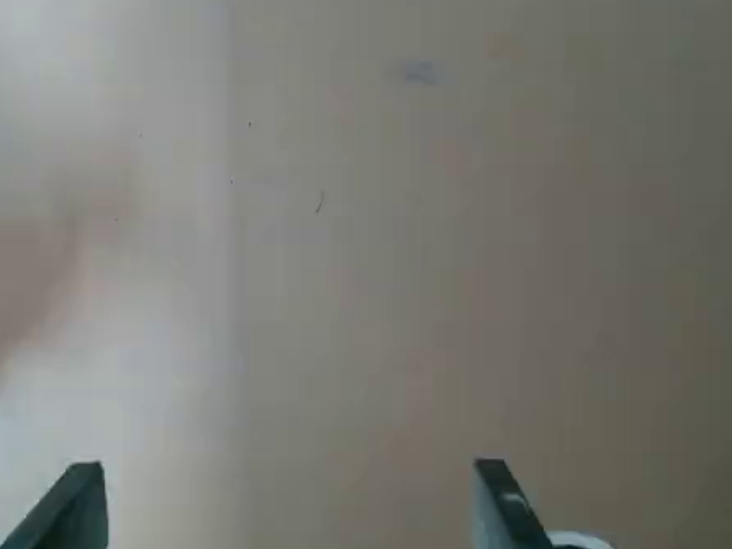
(1) What is the depth value of the spot at (551, 184), in centimetres? Format: JSON
Solution: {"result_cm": 59.8}
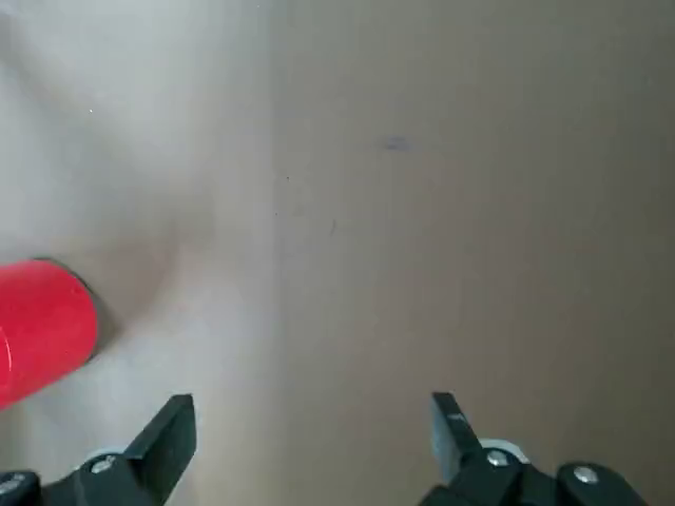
(2) What is the depth value of the spot at (403, 122), in centimetres? Format: JSON
Solution: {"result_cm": 57.9}
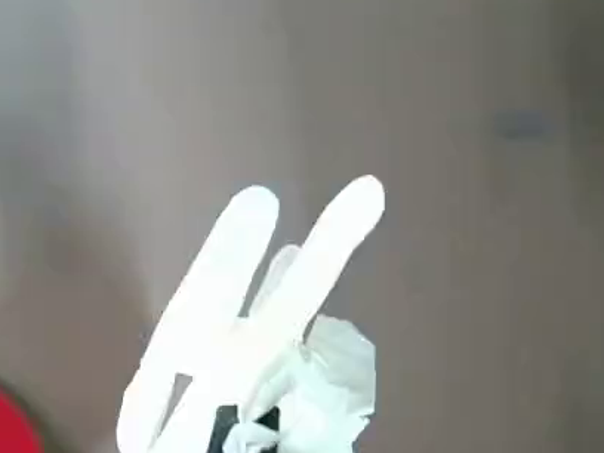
(3) What is the depth value of the spot at (557, 284), in centimetres? Format: JSON
Solution: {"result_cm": 47.9}
